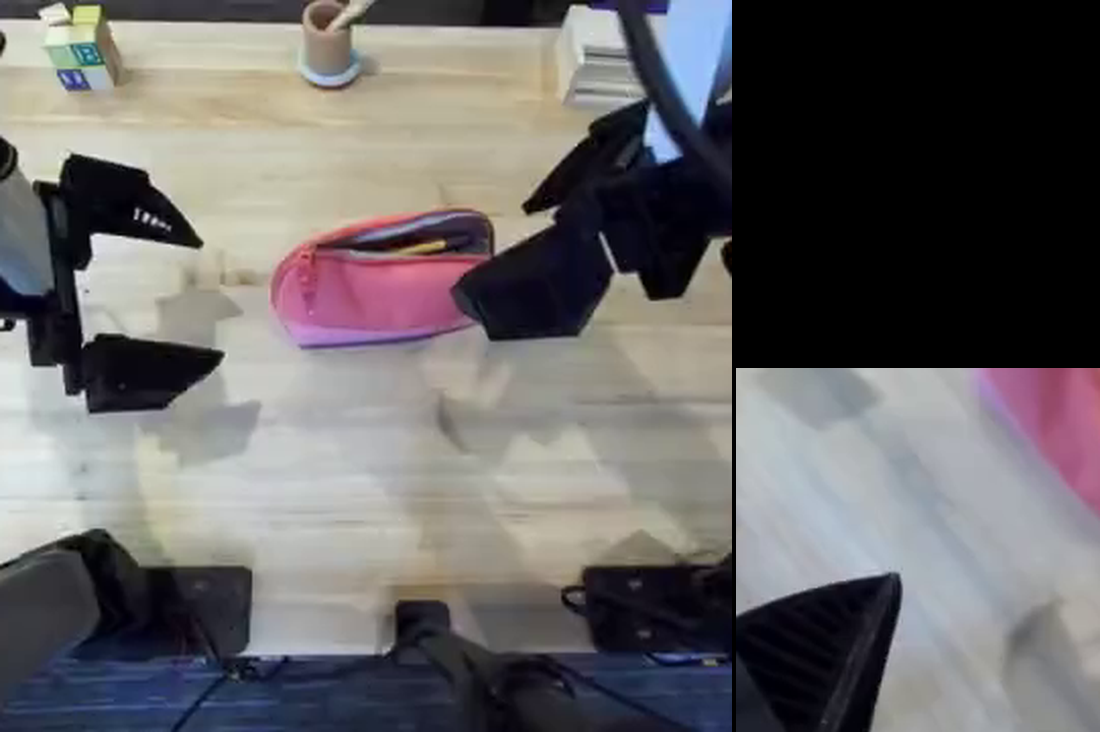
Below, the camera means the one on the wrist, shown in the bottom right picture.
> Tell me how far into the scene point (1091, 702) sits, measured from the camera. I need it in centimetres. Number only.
39.9
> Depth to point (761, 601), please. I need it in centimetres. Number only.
48.2
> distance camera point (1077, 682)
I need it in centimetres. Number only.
40.3
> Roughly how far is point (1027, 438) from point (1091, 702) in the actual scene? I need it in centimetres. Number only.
17.6
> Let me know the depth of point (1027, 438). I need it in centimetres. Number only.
42.0
